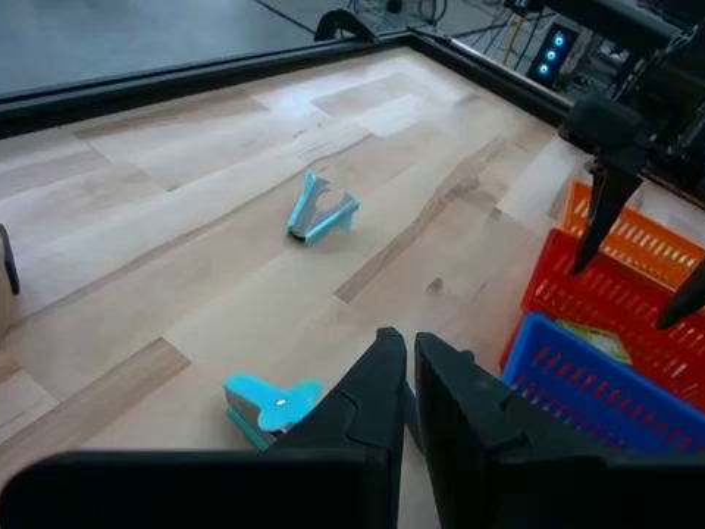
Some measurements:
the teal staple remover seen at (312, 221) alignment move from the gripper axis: left 5.2 centimetres; down 3.1 centimetres
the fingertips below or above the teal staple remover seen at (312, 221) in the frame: below
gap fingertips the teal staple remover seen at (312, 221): 25.4 centimetres
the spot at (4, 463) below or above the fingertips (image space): below
